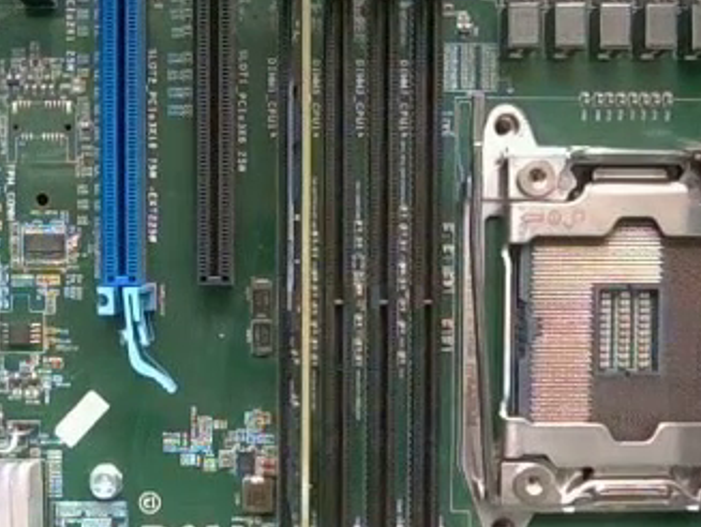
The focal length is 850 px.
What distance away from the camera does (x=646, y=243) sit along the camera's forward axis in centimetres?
20.2

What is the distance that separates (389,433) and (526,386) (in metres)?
0.034

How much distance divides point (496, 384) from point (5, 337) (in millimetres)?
114

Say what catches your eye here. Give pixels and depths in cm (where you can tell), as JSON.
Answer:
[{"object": "bare CPU socket", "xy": [631, 326], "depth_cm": 20.4}, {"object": "thin green ram", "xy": [303, 234]}]

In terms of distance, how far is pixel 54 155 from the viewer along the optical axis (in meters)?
0.190

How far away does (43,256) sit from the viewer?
0.189 meters

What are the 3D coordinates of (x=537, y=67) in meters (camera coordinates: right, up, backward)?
(0.043, 0.045, -0.202)

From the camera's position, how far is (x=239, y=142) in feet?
0.638

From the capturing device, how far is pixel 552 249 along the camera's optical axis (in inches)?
7.86

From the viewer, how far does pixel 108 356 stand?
19.1 cm

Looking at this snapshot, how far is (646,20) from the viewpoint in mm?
199

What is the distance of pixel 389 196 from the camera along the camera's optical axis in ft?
0.643

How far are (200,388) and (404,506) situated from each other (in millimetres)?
55

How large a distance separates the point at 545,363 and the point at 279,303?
0.207 ft

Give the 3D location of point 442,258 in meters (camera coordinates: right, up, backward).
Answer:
(0.021, 0.001, -0.199)
